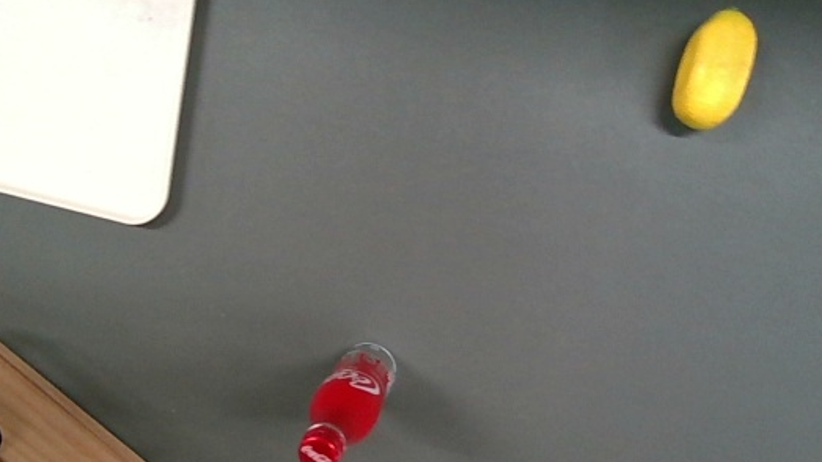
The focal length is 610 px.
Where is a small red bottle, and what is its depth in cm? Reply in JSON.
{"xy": [348, 404], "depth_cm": 44.5}
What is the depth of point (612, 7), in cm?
49.2
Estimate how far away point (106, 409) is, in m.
0.609
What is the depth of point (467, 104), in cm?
51.6
